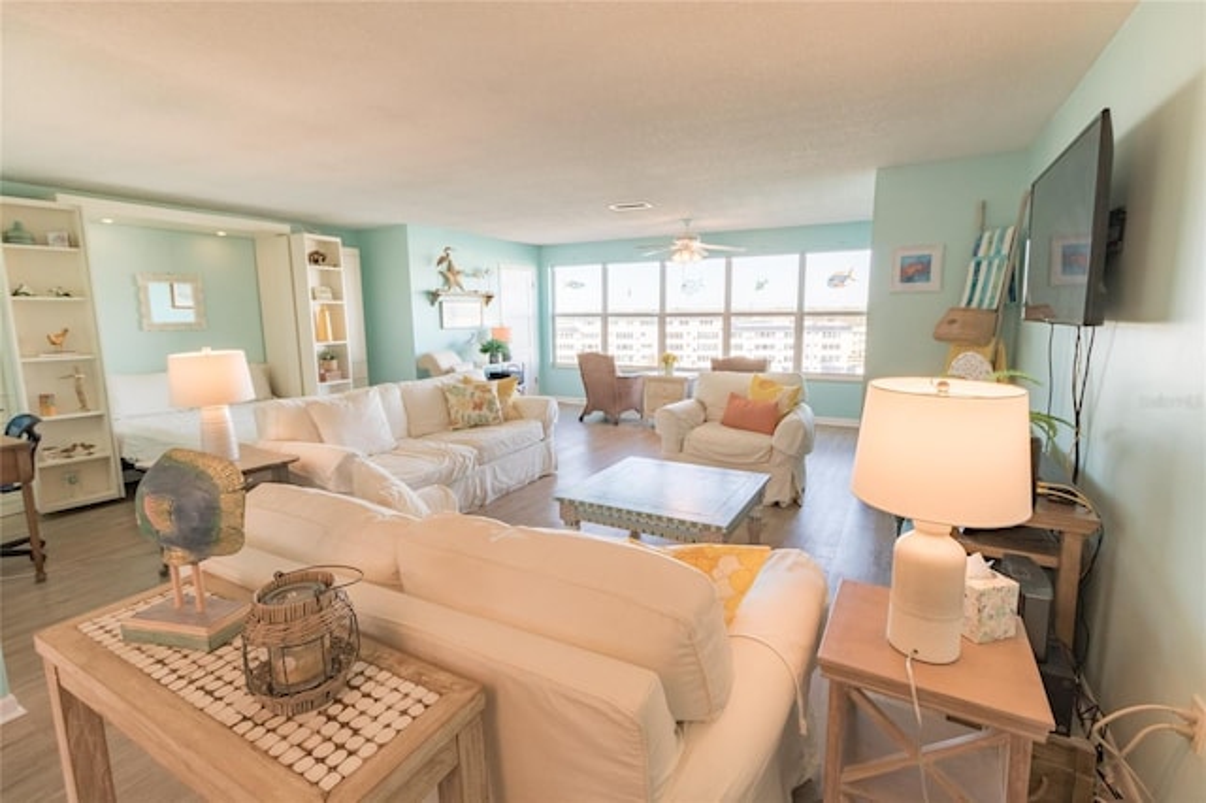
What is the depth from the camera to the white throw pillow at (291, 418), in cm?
333.6
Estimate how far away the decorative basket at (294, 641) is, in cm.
91.4
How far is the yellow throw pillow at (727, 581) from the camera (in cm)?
146.6
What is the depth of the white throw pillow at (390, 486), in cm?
238.9
